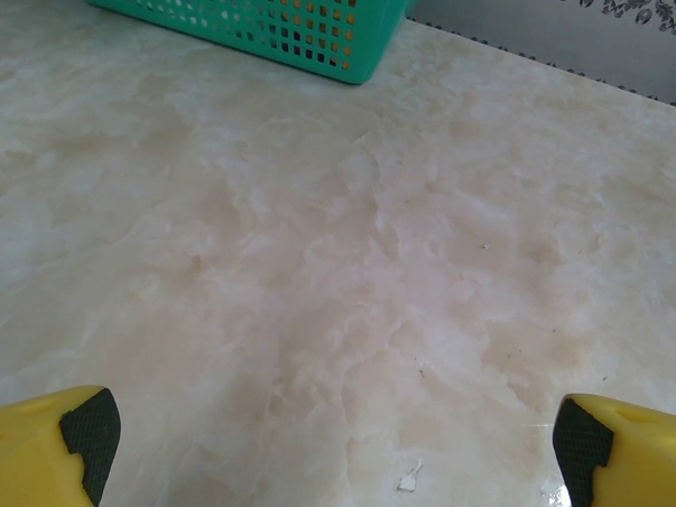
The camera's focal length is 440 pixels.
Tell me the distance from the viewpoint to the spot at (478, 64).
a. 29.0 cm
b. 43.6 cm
b
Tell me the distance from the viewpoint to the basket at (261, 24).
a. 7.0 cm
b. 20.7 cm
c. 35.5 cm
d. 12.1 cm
c
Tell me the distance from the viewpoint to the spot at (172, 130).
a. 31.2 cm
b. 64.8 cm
a
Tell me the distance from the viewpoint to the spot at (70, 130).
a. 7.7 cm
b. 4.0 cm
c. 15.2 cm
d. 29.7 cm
d
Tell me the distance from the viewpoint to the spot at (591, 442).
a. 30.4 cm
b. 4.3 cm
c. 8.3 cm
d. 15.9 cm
c
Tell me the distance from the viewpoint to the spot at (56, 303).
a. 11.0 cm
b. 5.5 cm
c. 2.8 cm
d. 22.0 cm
d
